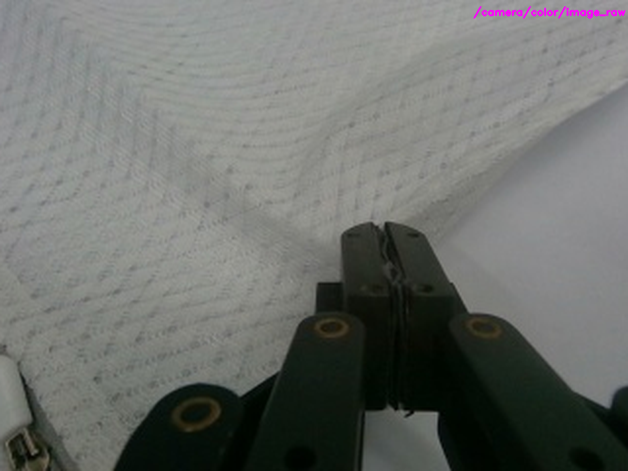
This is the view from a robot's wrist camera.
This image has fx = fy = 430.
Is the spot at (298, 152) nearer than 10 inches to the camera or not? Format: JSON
{"answer": true}

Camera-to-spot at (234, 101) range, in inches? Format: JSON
{"answer_in": 6.7}

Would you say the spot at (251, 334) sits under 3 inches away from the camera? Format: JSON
{"answer": false}

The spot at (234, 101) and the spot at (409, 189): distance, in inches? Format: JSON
{"answer_in": 3.2}

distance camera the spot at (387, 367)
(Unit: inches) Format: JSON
{"answer_in": 3.2}

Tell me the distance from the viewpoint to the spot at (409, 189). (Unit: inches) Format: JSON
{"answer_in": 5.4}

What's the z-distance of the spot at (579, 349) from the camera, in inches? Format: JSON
{"answer_in": 5.0}

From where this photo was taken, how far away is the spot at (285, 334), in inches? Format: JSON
{"answer_in": 4.8}

